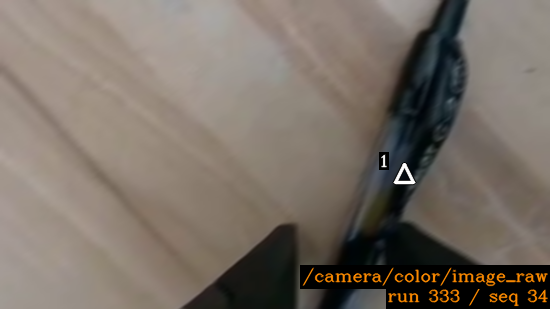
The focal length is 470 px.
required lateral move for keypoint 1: Right
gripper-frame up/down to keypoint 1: 1.7 cm up
